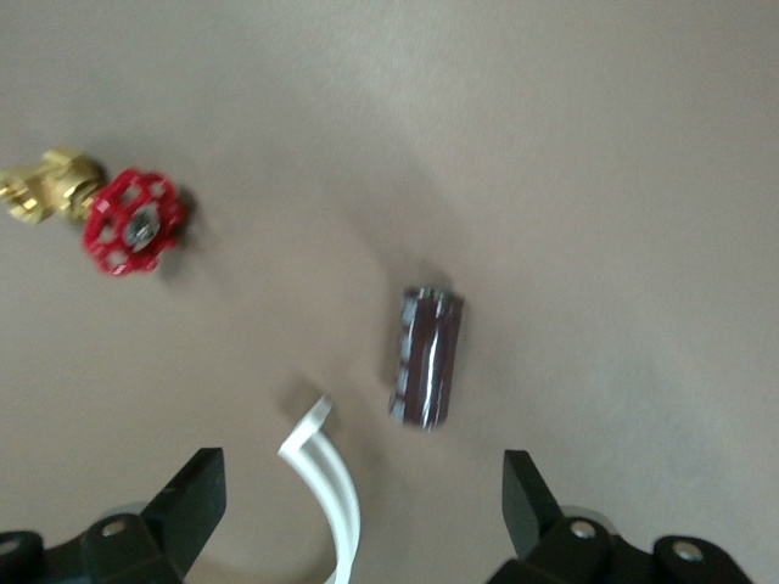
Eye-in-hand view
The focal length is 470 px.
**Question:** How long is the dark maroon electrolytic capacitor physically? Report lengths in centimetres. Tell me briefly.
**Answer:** 6.5 cm end to end.

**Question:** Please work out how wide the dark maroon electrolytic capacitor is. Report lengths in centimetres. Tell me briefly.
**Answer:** Looks like 2.7 cm.

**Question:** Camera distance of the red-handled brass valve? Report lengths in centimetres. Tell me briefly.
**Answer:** Around 20.1 cm.

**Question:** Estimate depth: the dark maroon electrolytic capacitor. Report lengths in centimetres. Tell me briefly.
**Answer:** Roughly 21.4 cm from the viewpoint.

